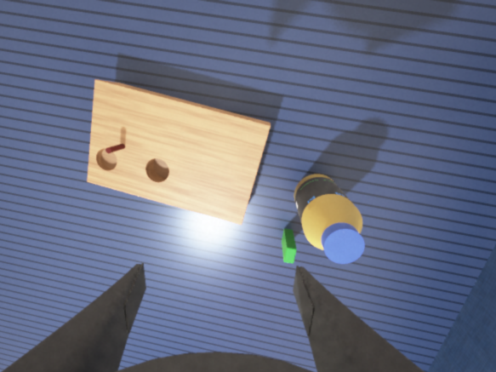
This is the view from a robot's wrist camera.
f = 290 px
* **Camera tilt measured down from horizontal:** 74°
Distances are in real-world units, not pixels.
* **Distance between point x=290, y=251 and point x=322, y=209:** 3 in
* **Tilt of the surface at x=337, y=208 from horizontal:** 65°
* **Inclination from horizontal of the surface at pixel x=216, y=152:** 0°
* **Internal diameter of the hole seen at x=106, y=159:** 1 in
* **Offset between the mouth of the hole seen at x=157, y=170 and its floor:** 1 in
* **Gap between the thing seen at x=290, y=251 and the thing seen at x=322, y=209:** 1 in
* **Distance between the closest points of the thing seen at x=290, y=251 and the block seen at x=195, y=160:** 2 in
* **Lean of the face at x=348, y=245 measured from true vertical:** 90°
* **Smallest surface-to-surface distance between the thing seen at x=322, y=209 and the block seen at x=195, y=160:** 2 in
